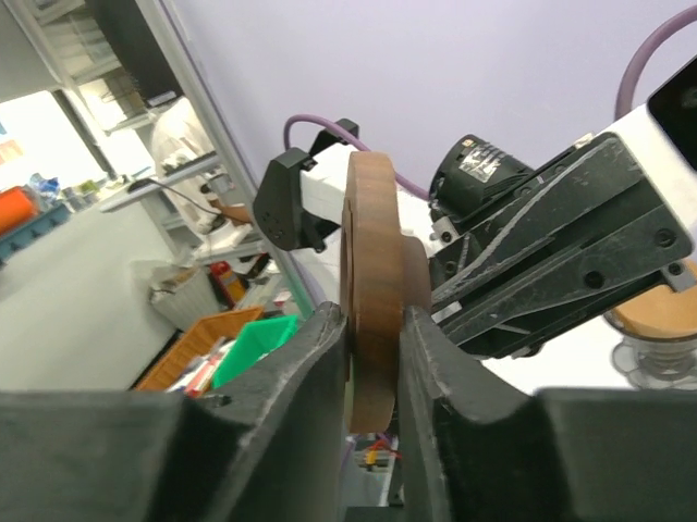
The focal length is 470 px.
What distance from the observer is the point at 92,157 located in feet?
9.74

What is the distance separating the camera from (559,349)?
68.8cm

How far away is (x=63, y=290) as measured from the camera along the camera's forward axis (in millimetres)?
2492

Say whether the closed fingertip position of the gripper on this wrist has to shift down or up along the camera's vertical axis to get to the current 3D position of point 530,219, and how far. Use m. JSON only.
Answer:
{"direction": "up", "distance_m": 0.034}

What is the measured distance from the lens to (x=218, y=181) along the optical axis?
1.05 metres

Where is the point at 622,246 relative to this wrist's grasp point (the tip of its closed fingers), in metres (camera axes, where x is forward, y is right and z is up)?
(0.030, 0.101, 0.023)

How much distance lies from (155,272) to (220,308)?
0.45 m

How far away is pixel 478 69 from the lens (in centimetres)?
64.0

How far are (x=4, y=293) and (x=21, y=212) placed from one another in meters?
0.44

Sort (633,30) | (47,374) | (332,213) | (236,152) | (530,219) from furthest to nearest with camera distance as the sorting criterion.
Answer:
(47,374)
(236,152)
(633,30)
(332,213)
(530,219)

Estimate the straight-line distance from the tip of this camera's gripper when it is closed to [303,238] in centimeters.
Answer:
32.7

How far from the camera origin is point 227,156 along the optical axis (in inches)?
31.07

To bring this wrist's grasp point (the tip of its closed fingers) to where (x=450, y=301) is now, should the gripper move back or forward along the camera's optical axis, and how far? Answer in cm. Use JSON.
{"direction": "forward", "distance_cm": 2.1}

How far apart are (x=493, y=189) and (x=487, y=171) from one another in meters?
0.01

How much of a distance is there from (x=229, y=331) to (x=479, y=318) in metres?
0.95

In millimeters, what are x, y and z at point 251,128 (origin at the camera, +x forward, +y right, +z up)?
(780, -158, 217)

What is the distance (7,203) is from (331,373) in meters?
2.86

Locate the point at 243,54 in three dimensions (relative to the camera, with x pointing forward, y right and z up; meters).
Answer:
(0.714, -0.156, 0.310)

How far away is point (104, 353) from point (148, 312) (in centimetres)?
37.5

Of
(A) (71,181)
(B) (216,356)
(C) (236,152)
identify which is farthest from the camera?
(A) (71,181)

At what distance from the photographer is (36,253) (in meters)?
2.42

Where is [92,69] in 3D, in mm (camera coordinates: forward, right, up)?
(2689, -1421, 1070)

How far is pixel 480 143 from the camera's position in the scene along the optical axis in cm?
30.4

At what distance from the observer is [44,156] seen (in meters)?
2.71

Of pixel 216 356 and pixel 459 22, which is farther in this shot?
pixel 216 356

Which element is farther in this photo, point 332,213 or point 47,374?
point 47,374
